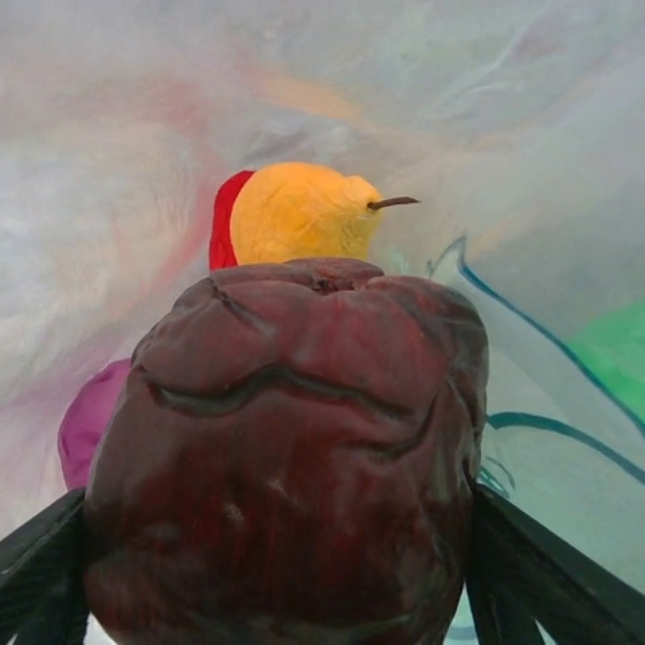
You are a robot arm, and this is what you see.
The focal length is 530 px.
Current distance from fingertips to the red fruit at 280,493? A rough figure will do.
0.02 meters.
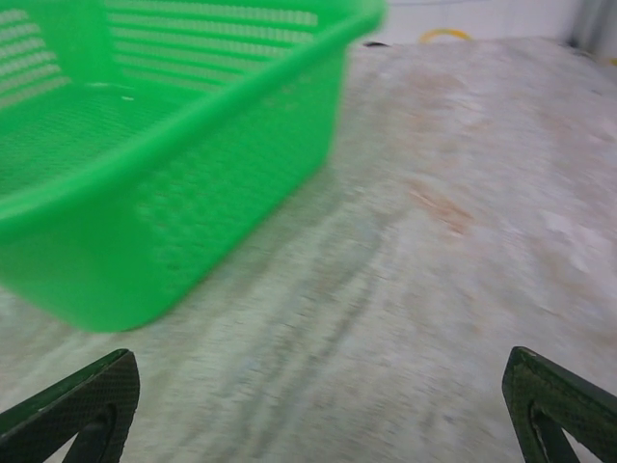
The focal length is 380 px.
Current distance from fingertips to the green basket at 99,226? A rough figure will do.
0.08 meters.
